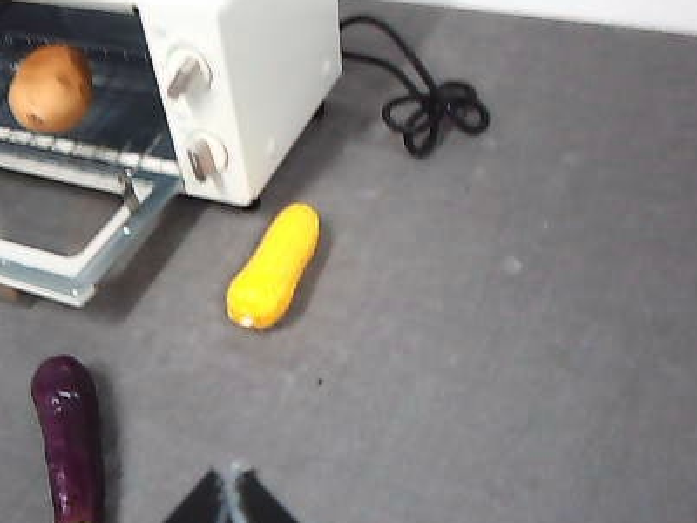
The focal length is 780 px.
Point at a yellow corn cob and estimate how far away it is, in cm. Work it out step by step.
Position in the image: (258, 297)
Endpoints: (255, 252), (298, 281)
Size in the image = √((298 − 255)² + (281 − 252)²) = 52 px
Real size ≈ 4.1 cm
Distance = focal length × real size ÷ size in the image = 780 × 4.1 ÷ 52 = 61.5 cm
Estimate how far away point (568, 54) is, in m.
0.784
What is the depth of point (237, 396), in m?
0.574
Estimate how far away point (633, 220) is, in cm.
62.8
